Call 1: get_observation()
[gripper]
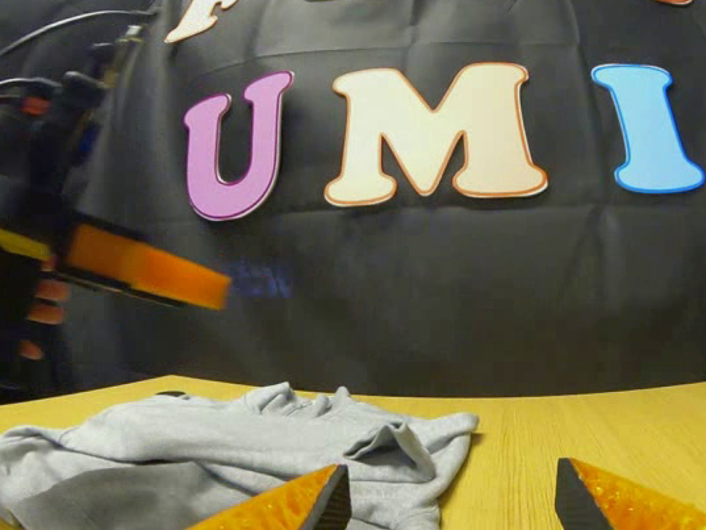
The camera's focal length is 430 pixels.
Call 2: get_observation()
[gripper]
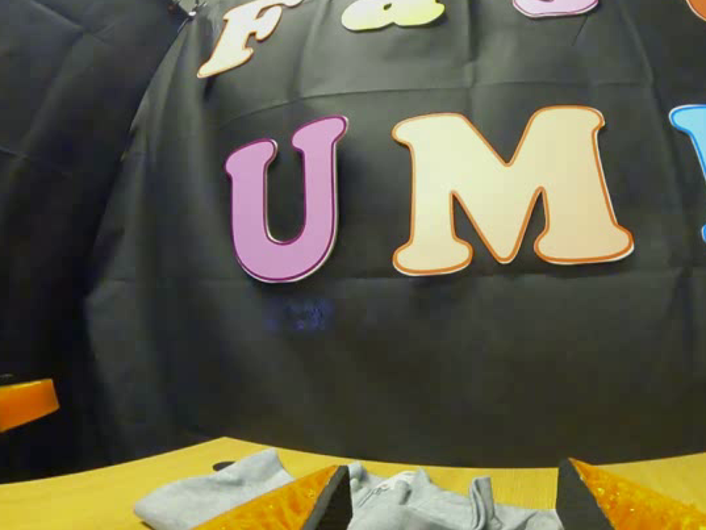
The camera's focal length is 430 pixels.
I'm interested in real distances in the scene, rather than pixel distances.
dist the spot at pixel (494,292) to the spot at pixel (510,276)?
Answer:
3.5 cm
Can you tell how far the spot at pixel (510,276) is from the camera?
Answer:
57.7 cm
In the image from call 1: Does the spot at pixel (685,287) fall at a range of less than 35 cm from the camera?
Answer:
no
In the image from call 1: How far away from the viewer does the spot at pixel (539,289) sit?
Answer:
59.0 cm
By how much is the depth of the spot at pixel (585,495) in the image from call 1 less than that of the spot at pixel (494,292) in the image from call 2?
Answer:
48.6 cm
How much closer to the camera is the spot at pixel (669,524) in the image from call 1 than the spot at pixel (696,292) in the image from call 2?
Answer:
38.7 cm
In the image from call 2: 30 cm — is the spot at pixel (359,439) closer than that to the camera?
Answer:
no
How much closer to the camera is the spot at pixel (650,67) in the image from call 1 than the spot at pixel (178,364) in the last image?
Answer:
29.6 cm
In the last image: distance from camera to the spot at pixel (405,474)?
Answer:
52.2 cm
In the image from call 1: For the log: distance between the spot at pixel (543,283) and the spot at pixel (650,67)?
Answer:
50.4 cm
